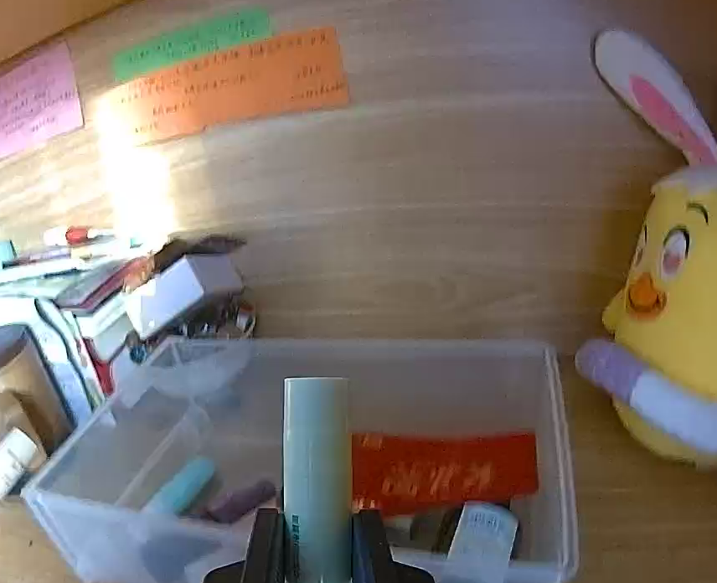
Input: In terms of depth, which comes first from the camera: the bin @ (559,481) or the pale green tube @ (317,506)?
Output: the pale green tube
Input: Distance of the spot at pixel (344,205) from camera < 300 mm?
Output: no
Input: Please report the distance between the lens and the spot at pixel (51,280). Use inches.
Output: approx. 13.7 in
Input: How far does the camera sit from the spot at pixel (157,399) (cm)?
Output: approx. 32.4 cm
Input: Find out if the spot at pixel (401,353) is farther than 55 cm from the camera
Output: no
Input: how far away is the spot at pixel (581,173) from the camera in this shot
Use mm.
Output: approx. 349 mm
